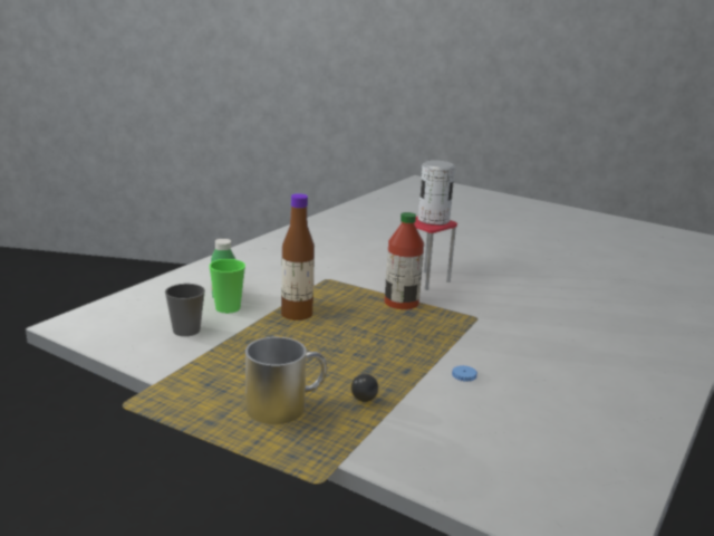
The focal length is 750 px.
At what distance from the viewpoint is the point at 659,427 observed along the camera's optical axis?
1.11m

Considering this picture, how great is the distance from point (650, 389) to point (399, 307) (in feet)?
1.56

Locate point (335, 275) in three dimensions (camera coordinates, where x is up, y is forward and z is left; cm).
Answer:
(-1.6, 160.3, 4.7)

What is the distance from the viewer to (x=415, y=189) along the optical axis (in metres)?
2.27

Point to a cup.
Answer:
(227, 284)

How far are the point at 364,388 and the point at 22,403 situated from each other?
6.166ft

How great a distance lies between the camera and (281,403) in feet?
3.47

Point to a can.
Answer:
[436,192]

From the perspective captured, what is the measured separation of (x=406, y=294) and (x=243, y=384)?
410 mm

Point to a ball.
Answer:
(365, 388)

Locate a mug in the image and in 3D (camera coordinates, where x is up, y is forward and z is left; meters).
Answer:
[278, 382], at (-0.160, 1.044, 0.110)

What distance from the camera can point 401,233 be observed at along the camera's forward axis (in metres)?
1.42

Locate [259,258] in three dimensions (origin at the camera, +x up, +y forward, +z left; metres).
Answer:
(0.021, 1.673, 0.219)

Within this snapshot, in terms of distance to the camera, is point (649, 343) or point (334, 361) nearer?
point (334, 361)

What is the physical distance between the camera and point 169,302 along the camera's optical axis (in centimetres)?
128.3

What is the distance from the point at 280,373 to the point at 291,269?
1.125 ft

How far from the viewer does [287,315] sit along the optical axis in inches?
54.67

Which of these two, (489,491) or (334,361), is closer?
(489,491)

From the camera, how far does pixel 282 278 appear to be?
1.37 m

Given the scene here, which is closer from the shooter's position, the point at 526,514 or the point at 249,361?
the point at 526,514

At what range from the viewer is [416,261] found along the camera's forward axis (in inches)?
56.09
